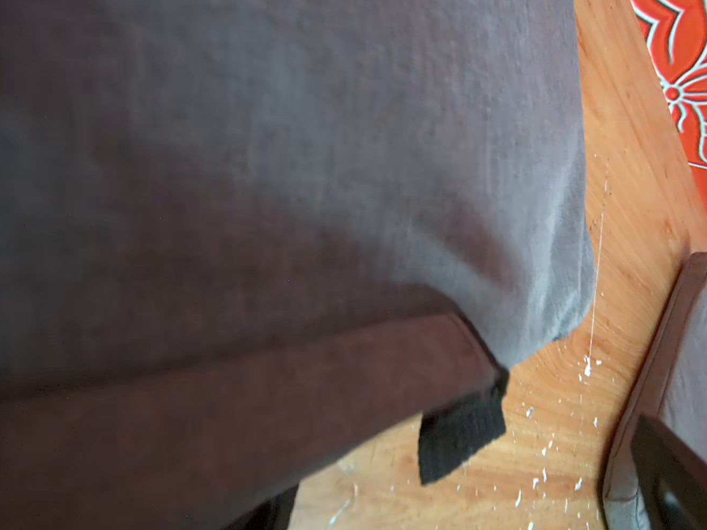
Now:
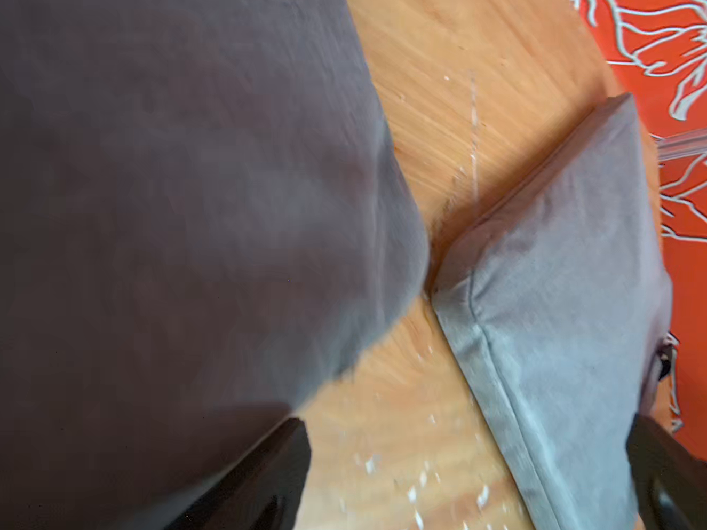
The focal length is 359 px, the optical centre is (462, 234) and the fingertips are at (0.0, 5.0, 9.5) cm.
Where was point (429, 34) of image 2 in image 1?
[590, 124]
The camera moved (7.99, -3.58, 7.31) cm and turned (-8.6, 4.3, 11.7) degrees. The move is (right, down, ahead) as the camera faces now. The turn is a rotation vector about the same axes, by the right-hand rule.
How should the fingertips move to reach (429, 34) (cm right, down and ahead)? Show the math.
Same point in image 1: (590, 124)
Lens distortion: small
With the camera's turn undone = (590, 124) rotated by (8.6, -4.3, -11.7) degrees = (536, 43)
Disparity in x = 536 - 429 = 107 px
Pixels from centre = 536 - 462 = 74 px
Depth = (focal length * move right - pixels from centre * move ahead) / disparity = (359 * 7.99 - 74 * 7.31) / 107 = (2868.41 - 540.94) / 107 = 2327.47 / 107 = 21.8 cm
Right of the camera: about -2.0 cm
Down from the camera: about -11.4 cm
Offset = (right, down, depth) - fingertips = (-2.0, -11.4, 21.8) - (0.0, 5.0, 9.5) = (-2.0, -16.4, 12.3) cm
Between the fingers? no
